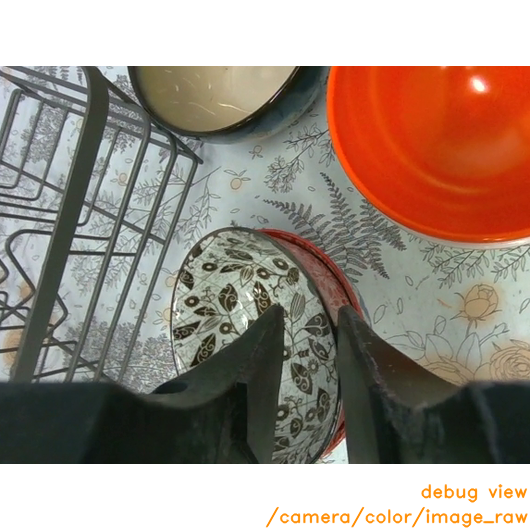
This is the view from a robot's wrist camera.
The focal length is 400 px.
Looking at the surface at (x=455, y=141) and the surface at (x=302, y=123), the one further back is the surface at (x=302, y=123).
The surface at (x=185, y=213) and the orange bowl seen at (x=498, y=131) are 21.4 cm apart.
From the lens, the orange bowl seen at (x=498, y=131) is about 15.6 cm away.
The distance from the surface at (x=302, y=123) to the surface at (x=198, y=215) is 9.9 cm.
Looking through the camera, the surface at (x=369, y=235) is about 23.5 cm away.
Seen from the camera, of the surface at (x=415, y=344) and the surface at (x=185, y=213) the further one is the surface at (x=185, y=213).
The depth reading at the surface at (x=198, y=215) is 29.7 cm.
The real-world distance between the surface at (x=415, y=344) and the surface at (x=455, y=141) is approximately 11.3 cm.
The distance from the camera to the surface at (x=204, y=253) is 19.4 cm.
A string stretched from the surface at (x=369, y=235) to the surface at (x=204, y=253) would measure 10.0 cm.
